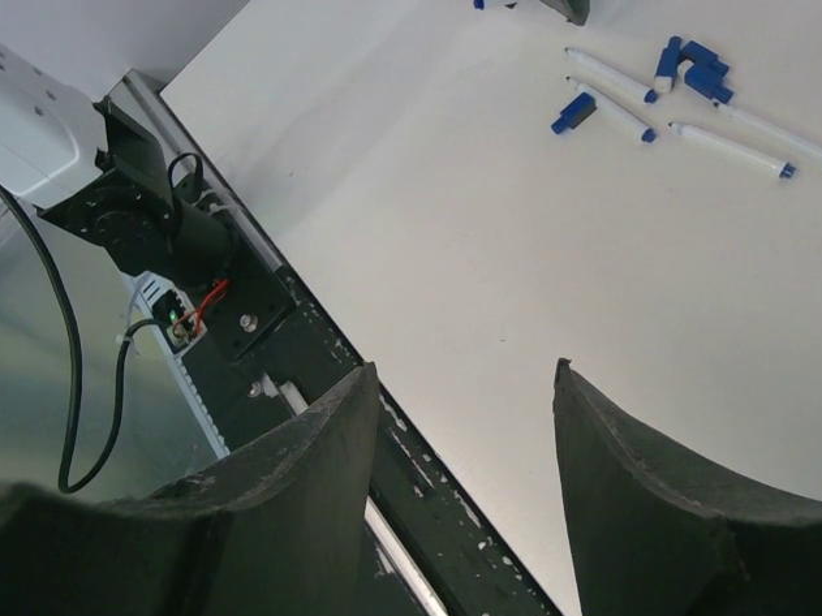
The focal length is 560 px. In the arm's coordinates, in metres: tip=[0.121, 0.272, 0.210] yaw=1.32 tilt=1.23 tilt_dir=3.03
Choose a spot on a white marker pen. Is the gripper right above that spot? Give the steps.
White marker pen: pixel (691, 133)
Spot straight below the gripper: (591, 442)
Error right in the image ≈ 0.078 m
Error up in the image ≈ 0.198 m
Image right, in the arm's axes = (cos(yaw), sin(yaw)) = (cos(1.32), sin(1.32)) = (0.248, 0.969)
Image up, in the arm's axes = (-sin(yaw), cos(yaw)) = (-0.969, 0.248)
Move = error right × image right + error up × image up = 0.078 × (0.248, 0.969) + 0.198 × (-0.969, 0.248) = (-0.173, 0.125) m
New position = tip + move = (0.121, 0.272) + (-0.173, 0.125) = (-0.052, 0.397) m
Length of the move = √((-0.173)² + 0.125²) = 0.213 m
Lined up (within 0.02 m)? 0.213 ≥ 0.02, so no
